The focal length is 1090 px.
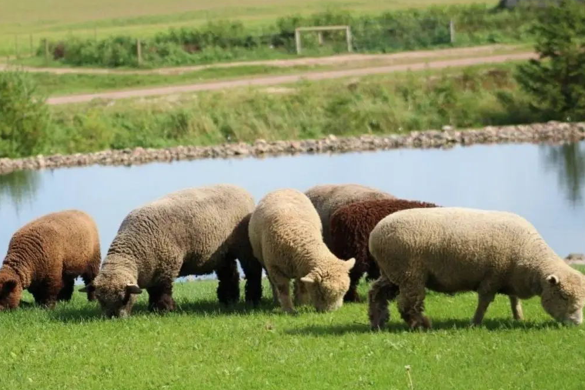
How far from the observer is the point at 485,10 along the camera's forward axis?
187ft

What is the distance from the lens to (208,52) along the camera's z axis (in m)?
53.7

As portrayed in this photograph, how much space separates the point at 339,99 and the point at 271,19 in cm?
2671

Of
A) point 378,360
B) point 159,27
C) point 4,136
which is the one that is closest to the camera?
point 378,360

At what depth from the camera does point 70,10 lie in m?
66.6

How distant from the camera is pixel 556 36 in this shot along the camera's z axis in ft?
127

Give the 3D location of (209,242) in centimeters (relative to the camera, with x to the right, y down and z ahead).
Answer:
(-103, 59, 1362)

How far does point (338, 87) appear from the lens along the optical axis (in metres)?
42.8

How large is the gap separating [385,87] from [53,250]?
29.3 meters

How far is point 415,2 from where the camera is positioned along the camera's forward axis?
223 ft

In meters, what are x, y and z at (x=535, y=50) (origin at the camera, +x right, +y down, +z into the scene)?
(9.74, -5.81, 43.89)

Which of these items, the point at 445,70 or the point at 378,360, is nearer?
the point at 378,360

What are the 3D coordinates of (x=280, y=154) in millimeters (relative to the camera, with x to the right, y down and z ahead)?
(-410, -1381, 37216)

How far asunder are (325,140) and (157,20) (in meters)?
31.9

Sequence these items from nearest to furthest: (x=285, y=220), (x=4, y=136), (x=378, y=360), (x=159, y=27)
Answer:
(x=378, y=360)
(x=285, y=220)
(x=4, y=136)
(x=159, y=27)

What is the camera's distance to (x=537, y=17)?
48.3m

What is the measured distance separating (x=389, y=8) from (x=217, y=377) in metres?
57.4

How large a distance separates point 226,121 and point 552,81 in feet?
39.2

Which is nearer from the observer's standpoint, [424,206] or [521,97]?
[424,206]

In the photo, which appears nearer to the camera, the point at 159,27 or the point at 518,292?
the point at 518,292

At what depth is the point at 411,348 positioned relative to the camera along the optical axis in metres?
10.3

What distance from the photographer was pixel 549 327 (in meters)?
10.9

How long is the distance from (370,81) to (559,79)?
7810mm
